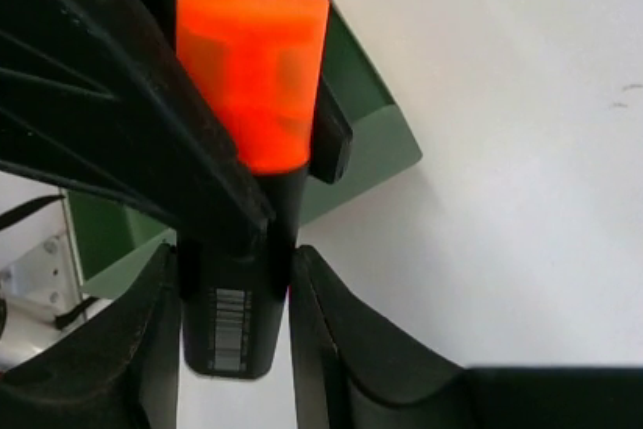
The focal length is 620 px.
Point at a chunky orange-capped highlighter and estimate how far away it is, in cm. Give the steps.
Location: (250, 36)
Endpoints: (185, 66), (317, 84)
Span in pixels = sqrt((317 - 185)^2 + (84 - 66)^2) = 133 px
Actual span: about 2.4 cm
Depth = focal length * actual span / span in pixels = 620 * 2.4 / 133 = 11.2 cm
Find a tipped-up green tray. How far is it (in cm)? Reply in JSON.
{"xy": [116, 237], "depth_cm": 37.7}
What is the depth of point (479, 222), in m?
0.437
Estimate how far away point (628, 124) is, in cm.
41.8
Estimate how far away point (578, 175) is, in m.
0.419
